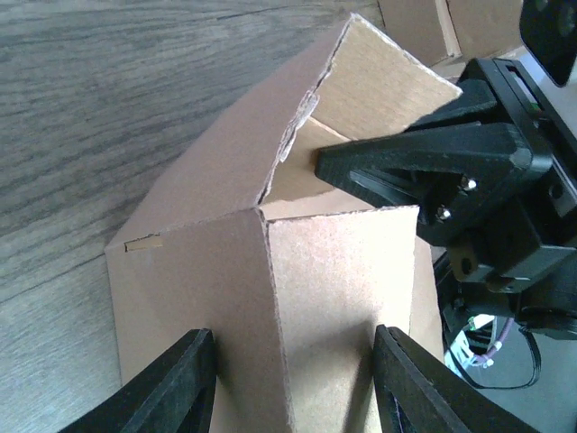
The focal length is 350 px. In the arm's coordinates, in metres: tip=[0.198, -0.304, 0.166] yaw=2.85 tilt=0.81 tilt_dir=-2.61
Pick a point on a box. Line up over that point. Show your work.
Box: pixel (241, 247)
Spot straight below the gripper: (294, 348)
Gap right in the image ≈ -0.021 m
Gap up in the image ≈ 0.026 m
Image right, in the arm's axes = (cos(yaw), sin(yaw)) = (cos(2.85), sin(2.85)) = (-0.958, 0.287)
Image up, in the arm's axes = (-sin(yaw), cos(yaw)) = (-0.287, -0.958)
Move = gap right · image right + gap up · image up = -0.021 · (-0.958, 0.287) + 0.026 · (-0.287, -0.958) = (0.013, -0.031) m
New position = tip + move = (0.198, -0.304) + (0.013, -0.031) = (0.211, -0.335) m
Distance to move = √(0.013² + (-0.031)²) = 0.034 m
Lined up before moving (within 0.02 m)? 0.034 ≥ 0.02, so no
